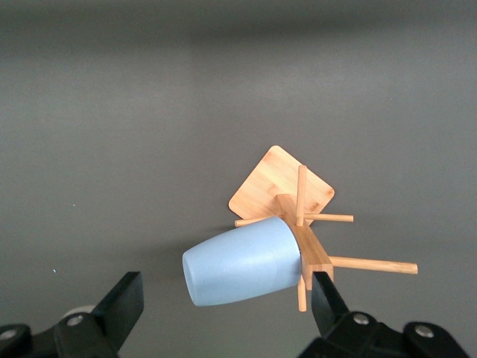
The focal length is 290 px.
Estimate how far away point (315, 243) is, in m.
0.31
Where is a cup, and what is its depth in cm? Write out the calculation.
Pixel: (249, 261)
Edges: (186, 282), (298, 246)
Apparent span = √((298 - 186)² + (282 - 246)²) = 118 px
True span ≈ 11.3 cm
Depth = focal length × true span / apparent span = 290 × 11.3 / 118 = 27.8 cm
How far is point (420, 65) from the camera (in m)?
0.55
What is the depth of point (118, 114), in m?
0.58
